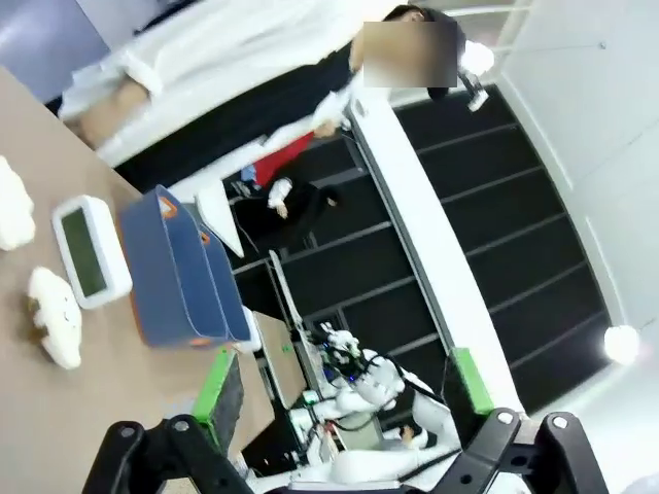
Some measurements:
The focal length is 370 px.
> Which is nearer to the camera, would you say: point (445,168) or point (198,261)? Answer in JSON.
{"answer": "point (198,261)"}
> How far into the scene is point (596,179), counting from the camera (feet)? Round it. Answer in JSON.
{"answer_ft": 12}
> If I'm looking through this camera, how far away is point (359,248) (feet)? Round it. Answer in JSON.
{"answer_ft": 14}
